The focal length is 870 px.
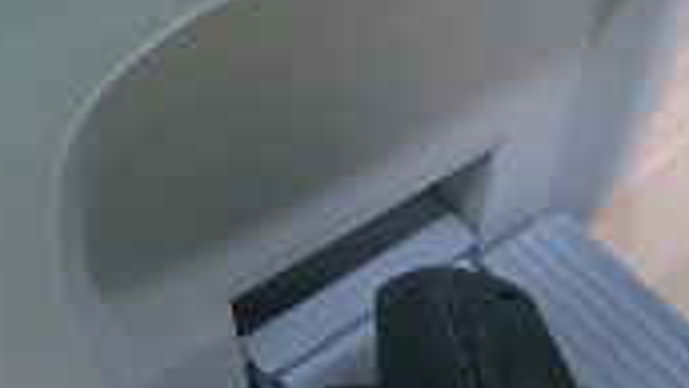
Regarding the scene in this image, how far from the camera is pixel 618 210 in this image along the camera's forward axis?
5.83 inches

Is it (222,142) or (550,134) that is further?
(550,134)

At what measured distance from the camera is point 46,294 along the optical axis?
2.84 inches

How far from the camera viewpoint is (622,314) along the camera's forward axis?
121 millimetres

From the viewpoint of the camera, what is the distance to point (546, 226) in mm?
130

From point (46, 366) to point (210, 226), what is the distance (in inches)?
0.77

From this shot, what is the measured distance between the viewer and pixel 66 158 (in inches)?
2.51

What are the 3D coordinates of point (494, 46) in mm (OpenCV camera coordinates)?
(15, -15, 91)

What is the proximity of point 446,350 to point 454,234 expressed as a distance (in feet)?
0.146

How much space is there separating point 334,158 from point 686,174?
3.59 inches

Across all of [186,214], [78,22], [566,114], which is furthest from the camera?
[566,114]

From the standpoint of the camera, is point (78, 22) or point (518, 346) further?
point (518, 346)

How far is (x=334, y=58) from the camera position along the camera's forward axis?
74 millimetres

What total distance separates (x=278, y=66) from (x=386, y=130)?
2.2 cm

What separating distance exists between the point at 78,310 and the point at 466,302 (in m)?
0.042

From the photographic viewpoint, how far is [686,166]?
0.508 ft

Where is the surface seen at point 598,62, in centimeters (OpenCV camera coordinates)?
(3.2, -1.7, 11.2)

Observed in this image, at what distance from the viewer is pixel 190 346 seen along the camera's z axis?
9.5 cm

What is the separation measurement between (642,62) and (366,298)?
0.159ft

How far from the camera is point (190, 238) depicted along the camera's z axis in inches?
3.20

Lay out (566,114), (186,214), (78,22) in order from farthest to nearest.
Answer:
(566,114) → (186,214) → (78,22)

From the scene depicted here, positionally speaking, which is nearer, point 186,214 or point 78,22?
point 78,22

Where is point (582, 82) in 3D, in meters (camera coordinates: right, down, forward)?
(0.030, -0.014, 0.113)
